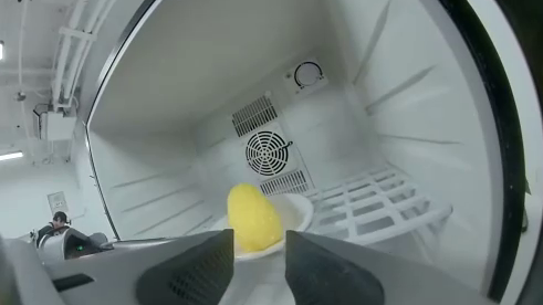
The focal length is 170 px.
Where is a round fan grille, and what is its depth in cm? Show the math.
Position in the image: (267, 149)
Endpoints: (262, 175), (271, 132)
Apparent size = √((271 − 262)² + (175 − 132)²) = 44 px
Actual size ≈ 8.1 cm
Depth = focal length × actual size / apparent size = 170 × 8.1 / 44 = 31.3 cm
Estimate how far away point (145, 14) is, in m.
0.107
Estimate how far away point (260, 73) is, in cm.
27.6
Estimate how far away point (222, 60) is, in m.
0.206
